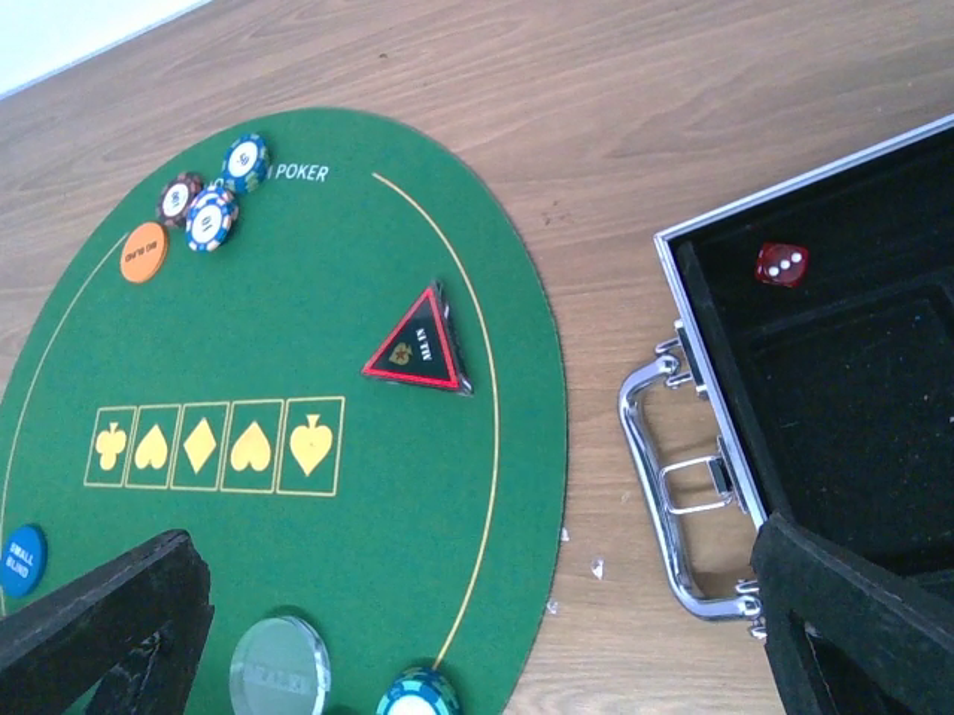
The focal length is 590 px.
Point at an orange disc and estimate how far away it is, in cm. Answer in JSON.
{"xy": [146, 245], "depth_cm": 44.2}
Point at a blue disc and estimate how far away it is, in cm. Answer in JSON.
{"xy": [24, 551], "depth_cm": 41.4}
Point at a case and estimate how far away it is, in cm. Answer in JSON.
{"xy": [823, 376], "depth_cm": 23.1}
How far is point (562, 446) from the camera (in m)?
0.274
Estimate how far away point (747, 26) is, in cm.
28.7
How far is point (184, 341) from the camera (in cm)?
40.3
